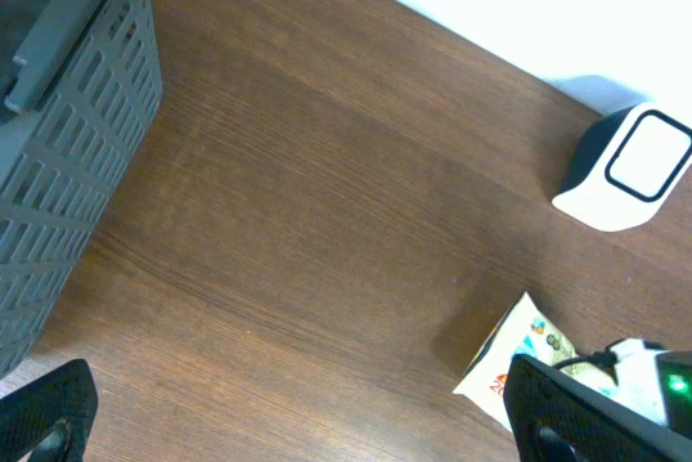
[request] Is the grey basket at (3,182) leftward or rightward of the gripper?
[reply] In this image, the grey basket at (3,182) sits on the gripper's left.
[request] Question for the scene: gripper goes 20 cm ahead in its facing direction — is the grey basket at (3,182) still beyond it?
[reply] No
